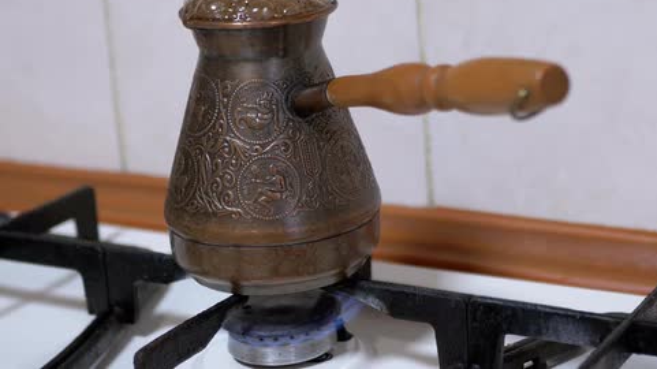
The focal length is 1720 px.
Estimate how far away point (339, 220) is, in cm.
83.0
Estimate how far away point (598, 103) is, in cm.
95.1
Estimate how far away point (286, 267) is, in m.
0.824
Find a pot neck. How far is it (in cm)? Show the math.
Position in the image: (261, 41)
Edges: (197, 44), (323, 34)
Size in the image = √((323 - 197)² + (44 - 34)²) = 126 px
Physical size ≈ 6.0 cm
Distance from the camera = focal length × physical size / size in the image = 1720 × 6.0 / 126 = 81.9 cm
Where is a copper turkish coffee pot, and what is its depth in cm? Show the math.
Position in the image: (299, 137)
Edges: (165, 219), (537, 60)
Size in the image = √((537 - 165)² + (219 - 60)²) = 405 px
Physical size ≈ 19.3 cm
Distance from the camera = focal length × physical size / size in the image = 1720 × 19.3 / 405 = 82.0 cm
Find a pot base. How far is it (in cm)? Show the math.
Position in the image: (277, 261)
Edges: (185, 269), (370, 253)
Size in the image = √((370 - 185)² + (269 - 253)²) = 186 px
Physical size ≈ 9.0 cm
Distance from the camera = focal length × physical size / size in the image = 1720 × 9.0 / 186 = 83.2 cm
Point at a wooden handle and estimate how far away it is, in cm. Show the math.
Position in the image: (447, 88)
Edges: (294, 101), (567, 82)
Size in the image = √((567 - 294)² + (101 - 82)²) = 274 px
Physical size ≈ 11.4 cm
Distance from the camera = focal length × physical size / size in the image = 1720 × 11.4 / 274 = 71.6 cm
